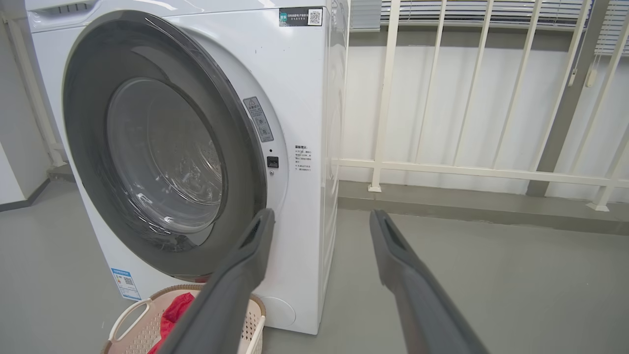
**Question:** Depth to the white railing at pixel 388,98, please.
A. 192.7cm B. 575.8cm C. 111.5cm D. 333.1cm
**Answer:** C

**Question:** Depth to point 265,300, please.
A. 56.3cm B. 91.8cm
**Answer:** A

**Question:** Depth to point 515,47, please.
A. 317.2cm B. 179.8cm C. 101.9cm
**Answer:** C

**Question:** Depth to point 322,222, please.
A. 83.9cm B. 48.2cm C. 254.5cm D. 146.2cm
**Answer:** B

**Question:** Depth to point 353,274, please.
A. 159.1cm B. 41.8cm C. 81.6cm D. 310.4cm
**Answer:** C

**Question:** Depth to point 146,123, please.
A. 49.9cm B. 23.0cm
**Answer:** A

